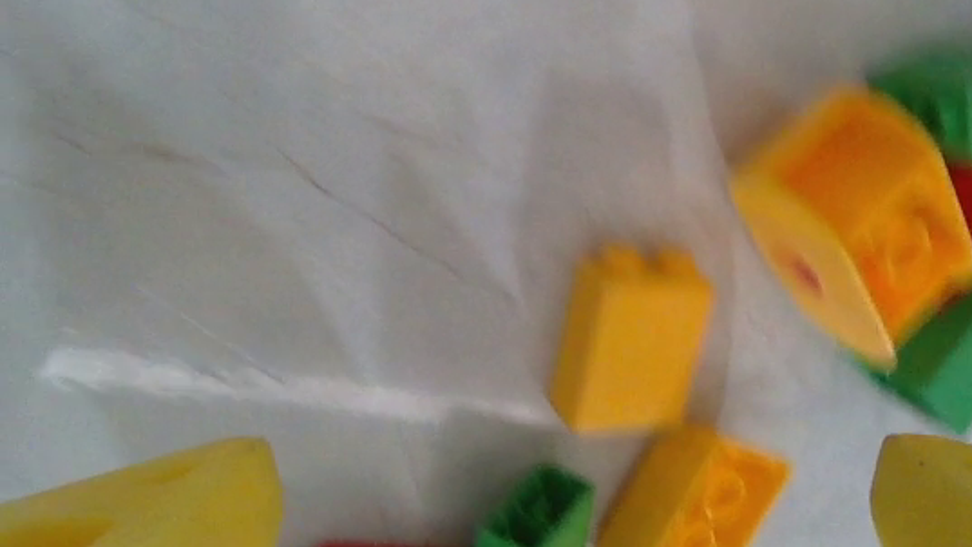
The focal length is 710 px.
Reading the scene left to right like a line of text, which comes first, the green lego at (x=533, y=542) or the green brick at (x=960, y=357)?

The green lego

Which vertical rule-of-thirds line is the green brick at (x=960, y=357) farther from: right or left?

Left

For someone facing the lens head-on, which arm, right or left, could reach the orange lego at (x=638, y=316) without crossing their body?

Left

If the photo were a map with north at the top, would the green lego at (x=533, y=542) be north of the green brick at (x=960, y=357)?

No

